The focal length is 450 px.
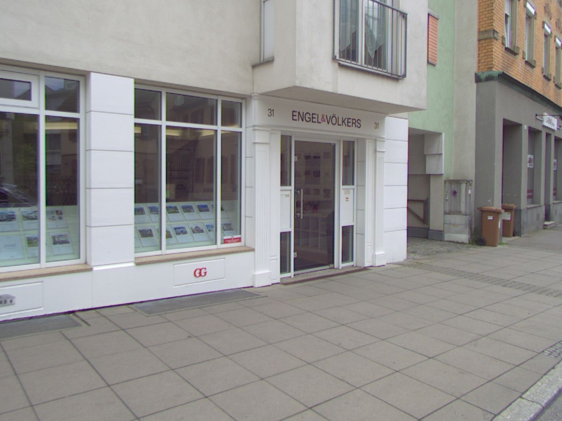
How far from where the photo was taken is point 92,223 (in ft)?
15.9

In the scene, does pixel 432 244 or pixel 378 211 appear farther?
pixel 432 244

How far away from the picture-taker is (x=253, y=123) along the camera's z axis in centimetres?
624

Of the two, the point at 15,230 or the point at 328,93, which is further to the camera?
the point at 328,93

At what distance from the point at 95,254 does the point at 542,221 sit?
48.4ft

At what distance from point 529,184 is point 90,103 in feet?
43.3

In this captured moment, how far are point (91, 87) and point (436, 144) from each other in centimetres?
931

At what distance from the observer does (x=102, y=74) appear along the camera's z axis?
479cm

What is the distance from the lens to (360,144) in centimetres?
799

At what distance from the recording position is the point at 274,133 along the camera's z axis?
6.46 meters

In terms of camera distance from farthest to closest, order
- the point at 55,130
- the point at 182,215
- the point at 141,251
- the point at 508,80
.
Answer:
the point at 508,80 > the point at 182,215 > the point at 141,251 > the point at 55,130

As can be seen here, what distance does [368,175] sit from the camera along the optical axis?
26.1ft

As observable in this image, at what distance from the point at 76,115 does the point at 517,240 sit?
11396 mm

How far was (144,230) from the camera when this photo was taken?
566 centimetres

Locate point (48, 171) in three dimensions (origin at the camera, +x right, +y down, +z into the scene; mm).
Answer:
(-2499, -398, 4634)

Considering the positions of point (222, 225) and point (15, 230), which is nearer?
point (15, 230)

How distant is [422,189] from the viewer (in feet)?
41.0

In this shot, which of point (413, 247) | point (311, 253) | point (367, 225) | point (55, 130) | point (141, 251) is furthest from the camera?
point (413, 247)

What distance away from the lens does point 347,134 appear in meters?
7.49

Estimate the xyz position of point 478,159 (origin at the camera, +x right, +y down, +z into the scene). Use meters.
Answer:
(5.00, -1.27, 11.73)

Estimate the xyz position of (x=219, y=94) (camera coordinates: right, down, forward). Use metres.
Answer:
(-0.84, -1.53, 6.02)

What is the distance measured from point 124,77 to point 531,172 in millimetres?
14849

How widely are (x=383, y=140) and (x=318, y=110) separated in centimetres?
172
